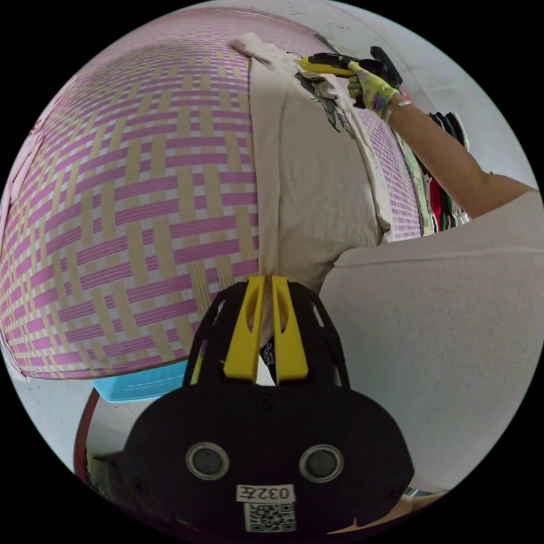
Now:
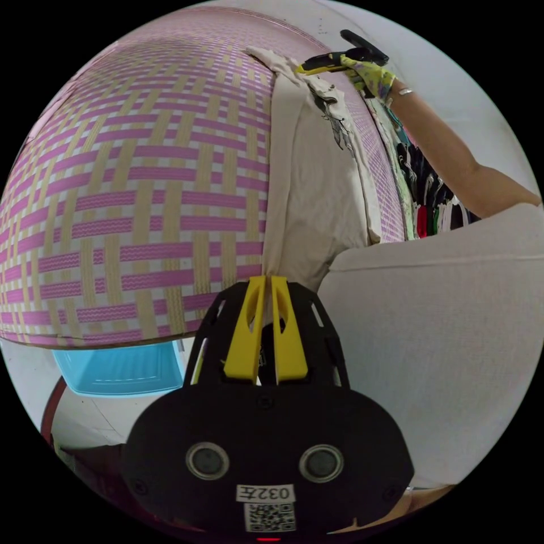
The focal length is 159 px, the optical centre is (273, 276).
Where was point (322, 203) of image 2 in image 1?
[320, 199]
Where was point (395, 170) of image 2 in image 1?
[400, 143]
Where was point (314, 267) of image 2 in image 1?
[317, 268]
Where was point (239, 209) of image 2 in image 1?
[228, 229]
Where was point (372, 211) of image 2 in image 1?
[380, 194]
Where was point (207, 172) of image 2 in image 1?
[189, 198]
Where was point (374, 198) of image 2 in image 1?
[381, 180]
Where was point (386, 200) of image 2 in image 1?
[394, 178]
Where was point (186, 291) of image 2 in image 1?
[191, 316]
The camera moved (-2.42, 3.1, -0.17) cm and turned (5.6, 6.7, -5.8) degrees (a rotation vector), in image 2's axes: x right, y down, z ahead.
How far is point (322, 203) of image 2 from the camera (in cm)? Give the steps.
Match in image 1: (320, 199)
Lens distortion: too large to triangulate
Depth by eye: about 23.2 cm
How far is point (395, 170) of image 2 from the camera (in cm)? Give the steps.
Match in image 1: (400, 143)
Lens distortion: too large to triangulate
Depth by eye: about 62.1 cm
